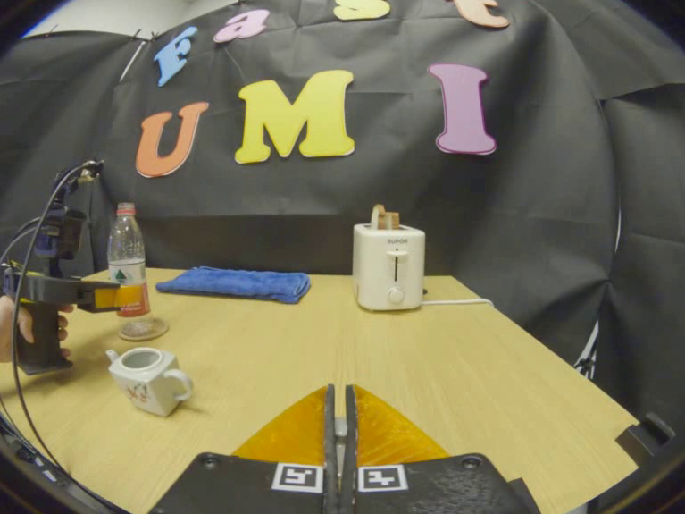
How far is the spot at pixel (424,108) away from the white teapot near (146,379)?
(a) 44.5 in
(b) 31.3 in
(b) 31.3 in

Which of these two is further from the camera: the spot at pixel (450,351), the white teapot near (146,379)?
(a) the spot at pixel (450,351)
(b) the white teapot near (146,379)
(a) the spot at pixel (450,351)

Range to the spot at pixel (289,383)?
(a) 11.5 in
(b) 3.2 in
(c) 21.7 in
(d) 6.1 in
(a) 11.5 in

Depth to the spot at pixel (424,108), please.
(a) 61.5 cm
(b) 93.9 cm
(a) 61.5 cm

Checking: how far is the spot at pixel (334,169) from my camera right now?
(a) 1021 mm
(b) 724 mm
(b) 724 mm

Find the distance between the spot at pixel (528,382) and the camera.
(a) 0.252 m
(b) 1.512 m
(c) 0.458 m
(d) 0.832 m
(a) 0.252 m

